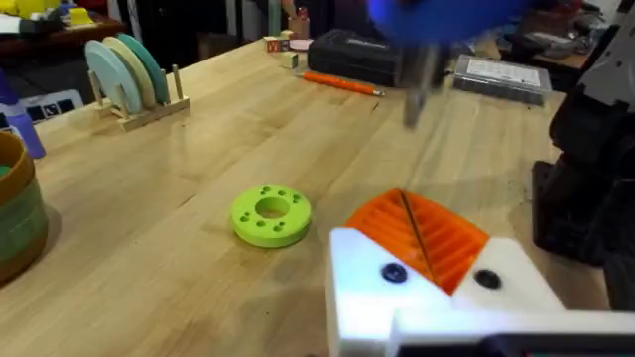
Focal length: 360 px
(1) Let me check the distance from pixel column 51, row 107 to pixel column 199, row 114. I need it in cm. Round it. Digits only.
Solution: 112
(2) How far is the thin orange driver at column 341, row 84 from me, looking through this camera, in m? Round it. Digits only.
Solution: 0.76
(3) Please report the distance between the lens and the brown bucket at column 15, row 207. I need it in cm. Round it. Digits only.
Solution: 31
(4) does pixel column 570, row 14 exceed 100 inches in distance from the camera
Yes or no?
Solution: no
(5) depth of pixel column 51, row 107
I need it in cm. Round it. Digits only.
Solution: 137
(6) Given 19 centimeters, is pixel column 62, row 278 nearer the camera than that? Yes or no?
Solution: no
